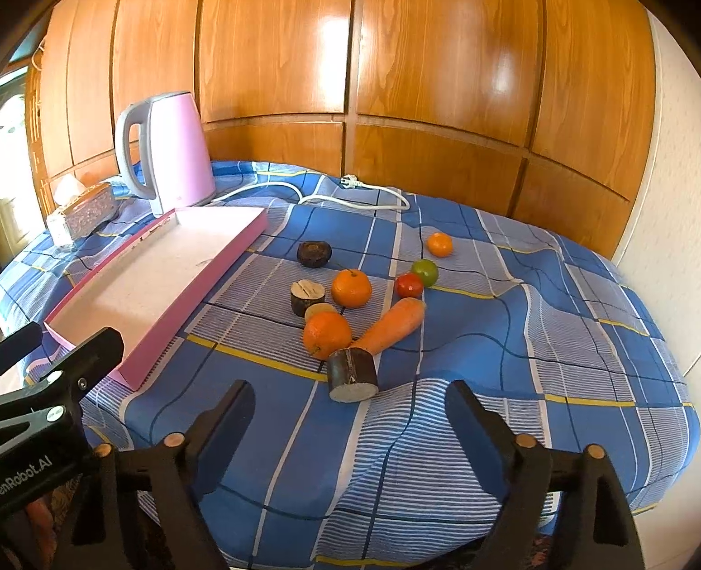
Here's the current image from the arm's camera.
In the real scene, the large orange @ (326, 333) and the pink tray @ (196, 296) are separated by 0.14 m, point to point.
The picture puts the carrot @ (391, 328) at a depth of 0.23 m.
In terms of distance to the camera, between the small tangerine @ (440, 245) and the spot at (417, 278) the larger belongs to the small tangerine @ (440, 245).
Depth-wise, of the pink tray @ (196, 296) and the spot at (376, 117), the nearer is the pink tray @ (196, 296).
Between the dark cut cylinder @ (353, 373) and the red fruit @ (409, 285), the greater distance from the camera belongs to the red fruit.
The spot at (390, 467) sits 0.15 m from the camera.
